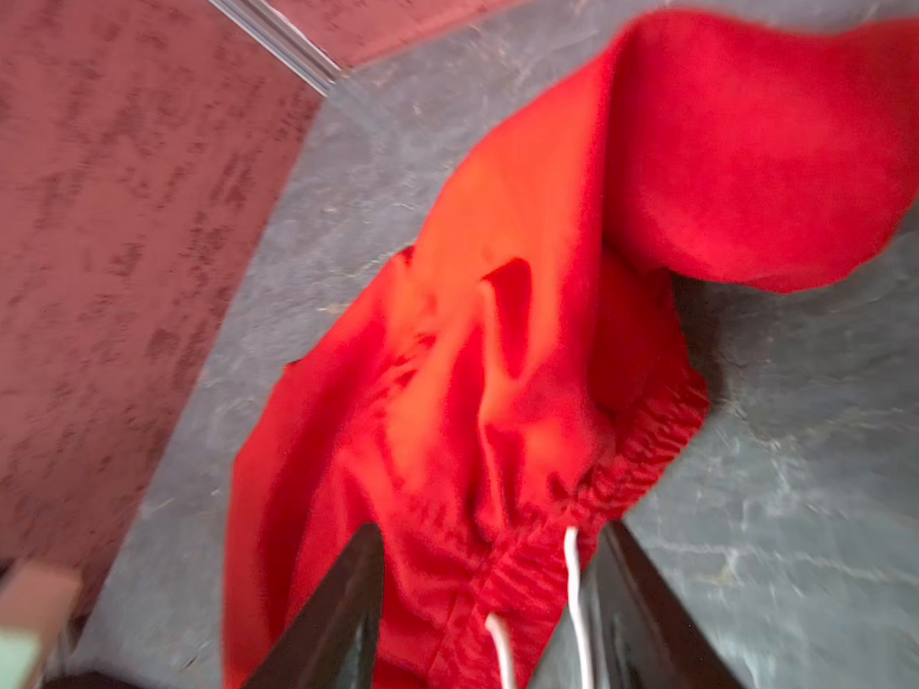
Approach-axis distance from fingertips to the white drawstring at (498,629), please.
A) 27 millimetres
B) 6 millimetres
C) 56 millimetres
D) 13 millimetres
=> C)
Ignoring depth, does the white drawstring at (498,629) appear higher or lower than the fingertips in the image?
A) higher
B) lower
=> B)
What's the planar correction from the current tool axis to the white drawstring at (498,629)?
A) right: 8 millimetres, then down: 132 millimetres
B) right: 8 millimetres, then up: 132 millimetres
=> A)
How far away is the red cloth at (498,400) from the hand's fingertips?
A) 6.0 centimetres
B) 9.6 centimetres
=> A)
